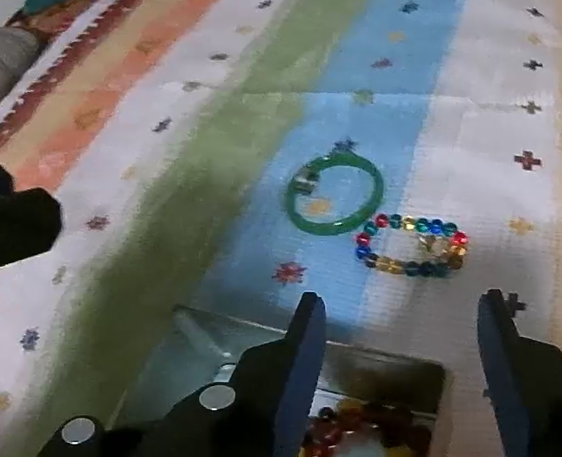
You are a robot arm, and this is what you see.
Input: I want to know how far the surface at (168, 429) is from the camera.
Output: 79mm
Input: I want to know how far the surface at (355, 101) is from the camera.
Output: 398mm
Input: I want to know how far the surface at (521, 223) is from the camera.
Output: 277mm
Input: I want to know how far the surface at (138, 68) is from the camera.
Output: 546mm
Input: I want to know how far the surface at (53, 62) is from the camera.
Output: 661mm
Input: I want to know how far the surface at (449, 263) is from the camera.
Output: 278mm
